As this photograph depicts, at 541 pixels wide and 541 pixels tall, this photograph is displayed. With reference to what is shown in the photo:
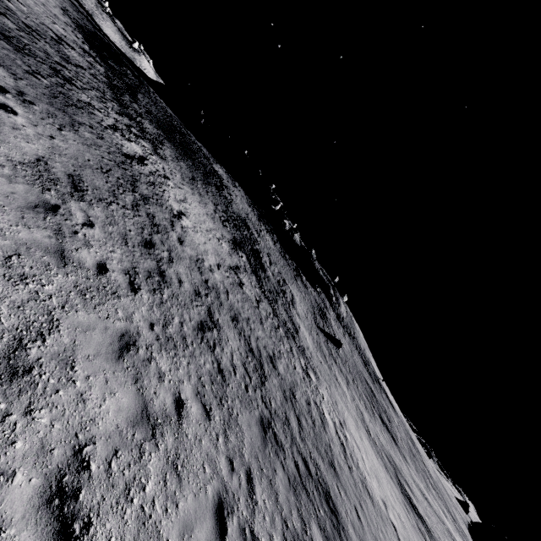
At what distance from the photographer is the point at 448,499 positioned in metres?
54.2

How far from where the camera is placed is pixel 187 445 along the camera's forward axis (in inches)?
229

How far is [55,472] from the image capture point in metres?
3.53

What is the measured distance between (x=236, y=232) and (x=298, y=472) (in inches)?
970

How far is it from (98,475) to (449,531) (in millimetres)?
46078

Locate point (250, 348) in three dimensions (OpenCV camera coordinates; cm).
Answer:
(-99, 390, 1351)

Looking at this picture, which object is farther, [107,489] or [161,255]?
[161,255]

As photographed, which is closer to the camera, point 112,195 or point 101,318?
point 101,318

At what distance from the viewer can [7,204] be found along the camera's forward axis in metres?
5.83

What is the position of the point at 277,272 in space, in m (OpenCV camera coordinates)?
(0.98, 0.29, 36.88)

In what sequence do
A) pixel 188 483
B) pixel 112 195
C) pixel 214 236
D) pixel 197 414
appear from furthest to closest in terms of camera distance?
pixel 214 236, pixel 112 195, pixel 197 414, pixel 188 483

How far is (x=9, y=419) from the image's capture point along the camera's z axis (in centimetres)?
347

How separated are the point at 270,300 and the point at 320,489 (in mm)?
16468

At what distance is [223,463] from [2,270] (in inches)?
240

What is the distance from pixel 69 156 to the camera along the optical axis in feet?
32.8

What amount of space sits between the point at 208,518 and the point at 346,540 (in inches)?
285

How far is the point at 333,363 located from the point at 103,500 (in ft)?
107

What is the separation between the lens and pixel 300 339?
86.7 ft

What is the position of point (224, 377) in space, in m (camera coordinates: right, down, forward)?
(-1.58, 3.67, 9.28)

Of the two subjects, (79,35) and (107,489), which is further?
(79,35)

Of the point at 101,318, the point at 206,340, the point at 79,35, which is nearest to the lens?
the point at 101,318

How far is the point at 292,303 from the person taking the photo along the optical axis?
111ft

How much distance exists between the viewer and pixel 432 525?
25453mm
